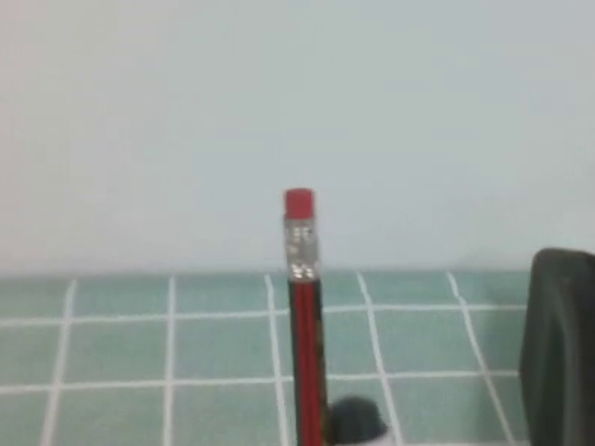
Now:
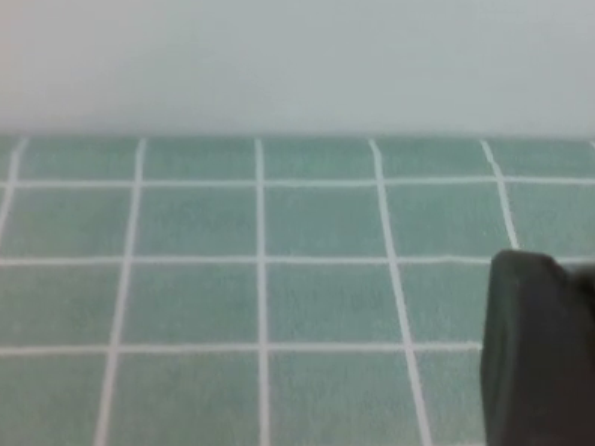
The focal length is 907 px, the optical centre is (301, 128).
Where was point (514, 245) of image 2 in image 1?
[377, 364]
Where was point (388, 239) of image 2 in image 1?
[275, 361]
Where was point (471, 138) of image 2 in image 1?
[351, 272]
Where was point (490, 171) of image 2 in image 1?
[362, 301]
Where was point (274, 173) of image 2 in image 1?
[183, 307]
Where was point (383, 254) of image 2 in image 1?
[271, 374]
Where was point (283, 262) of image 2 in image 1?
[187, 384]
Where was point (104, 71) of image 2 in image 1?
[41, 224]
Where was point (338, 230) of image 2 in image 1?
[235, 355]
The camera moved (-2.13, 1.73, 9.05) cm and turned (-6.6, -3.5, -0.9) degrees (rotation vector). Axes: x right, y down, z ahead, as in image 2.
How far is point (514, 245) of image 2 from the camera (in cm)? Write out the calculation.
In image 1: (377, 364)
Lens distortion: small
With the camera's turn undone = (377, 364) rotated by (6.6, 3.5, 0.9) degrees = (428, 258)
Disparity in x = 428 - 514 = -86 px
Pixels from centre = 428 - 301 = 127 px
Depth = (focal length × move right - pixels from centre × move ahead) / disparity = (907 × (-2.13) - 127 × 9.05) / (-86) = (-1931.91 - 1149.35) / (-86) = -3081.26 / (-86) = 35.8 cm
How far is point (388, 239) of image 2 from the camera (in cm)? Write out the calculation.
In image 1: (275, 361)
Lens distortion: small
With the camera's turn undone = (275, 361) rotated by (6.6, 3.5, 0.9) degrees = (328, 252)
Disparity in x = 328 - 388 = -60 px
Pixels from centre = 328 - 301 = 27 px
Depth = (focal length × move right - pixels from centre × move ahead) / disparity = (907 × (-2.13) - 27 × 9.05) / (-60) = (-1931.91 - 244.35) / (-60) = -2176.26 / (-60) = 36.3 cm
